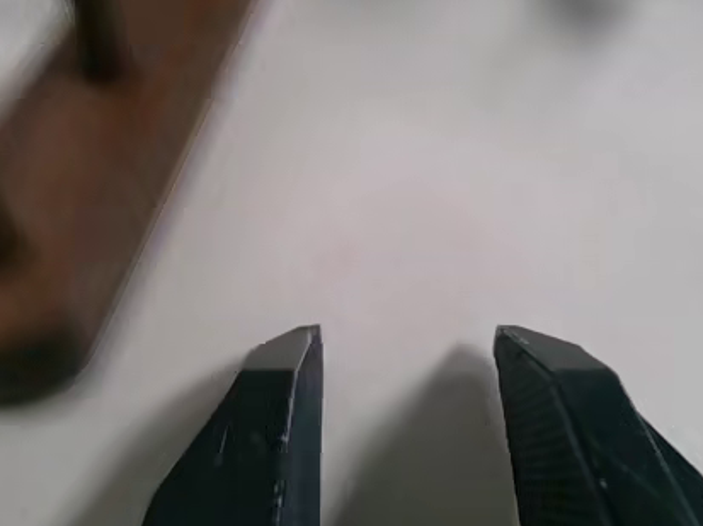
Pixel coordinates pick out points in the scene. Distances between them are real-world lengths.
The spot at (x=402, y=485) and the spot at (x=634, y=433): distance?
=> around 3.9 centimetres
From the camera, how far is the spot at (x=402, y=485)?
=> around 9.8 centimetres
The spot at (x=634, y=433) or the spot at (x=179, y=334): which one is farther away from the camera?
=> the spot at (x=179, y=334)
